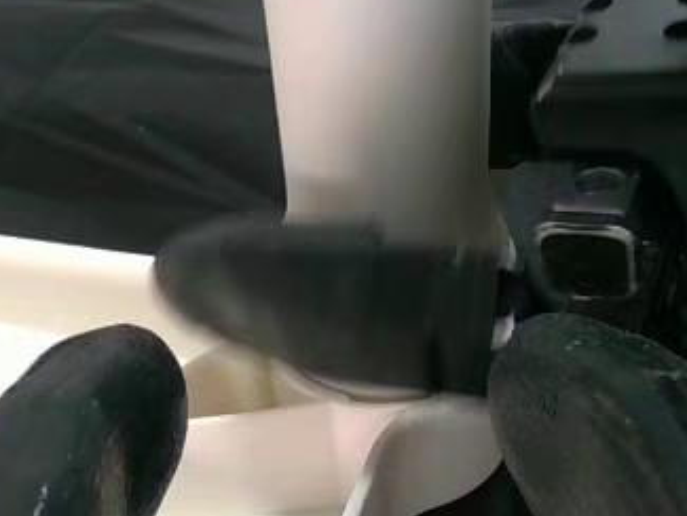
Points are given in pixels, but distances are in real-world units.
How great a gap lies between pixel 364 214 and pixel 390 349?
25 mm

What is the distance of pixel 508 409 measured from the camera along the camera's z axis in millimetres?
98

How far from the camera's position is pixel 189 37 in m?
0.309

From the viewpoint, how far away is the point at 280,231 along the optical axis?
5.16 inches

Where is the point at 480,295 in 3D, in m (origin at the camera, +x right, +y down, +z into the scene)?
(0.018, 0.005, 0.120)

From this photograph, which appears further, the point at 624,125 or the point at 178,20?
the point at 178,20

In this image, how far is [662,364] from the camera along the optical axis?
0.079m

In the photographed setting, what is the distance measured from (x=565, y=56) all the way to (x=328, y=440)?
7.1cm

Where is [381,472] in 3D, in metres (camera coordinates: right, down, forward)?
(0.006, 0.035, 0.142)

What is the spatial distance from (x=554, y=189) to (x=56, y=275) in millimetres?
108

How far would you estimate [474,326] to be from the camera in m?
0.121

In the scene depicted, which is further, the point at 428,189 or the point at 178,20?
the point at 178,20

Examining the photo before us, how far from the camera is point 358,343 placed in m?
0.129

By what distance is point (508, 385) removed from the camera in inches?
3.84

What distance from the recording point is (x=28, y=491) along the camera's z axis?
0.061 m

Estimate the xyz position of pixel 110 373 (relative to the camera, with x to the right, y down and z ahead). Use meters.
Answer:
(-0.023, 0.011, 0.084)

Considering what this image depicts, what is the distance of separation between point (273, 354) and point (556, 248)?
1.92 inches

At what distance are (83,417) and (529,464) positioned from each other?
0.047m

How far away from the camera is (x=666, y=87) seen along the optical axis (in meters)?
0.110

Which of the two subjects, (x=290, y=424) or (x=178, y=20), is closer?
(x=290, y=424)
